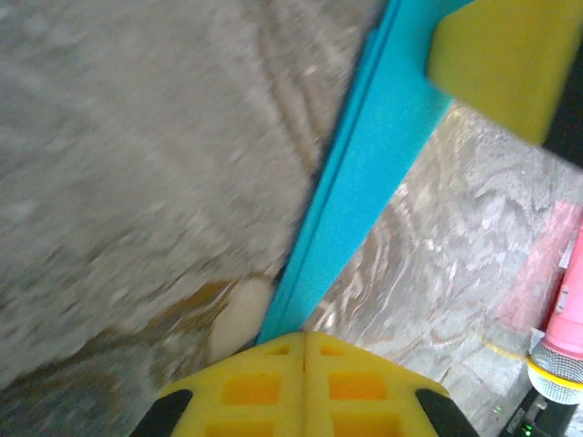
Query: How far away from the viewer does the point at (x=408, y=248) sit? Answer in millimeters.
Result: about 118 millimeters
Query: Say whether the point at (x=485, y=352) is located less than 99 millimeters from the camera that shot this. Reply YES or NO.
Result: NO
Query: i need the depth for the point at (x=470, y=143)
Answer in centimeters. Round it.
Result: about 13 centimeters
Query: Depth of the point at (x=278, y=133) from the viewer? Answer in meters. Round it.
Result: about 0.07 meters
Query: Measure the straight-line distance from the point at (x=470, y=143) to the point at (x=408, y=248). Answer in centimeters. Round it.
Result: about 4 centimeters
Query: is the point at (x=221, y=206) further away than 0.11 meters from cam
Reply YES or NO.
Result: NO
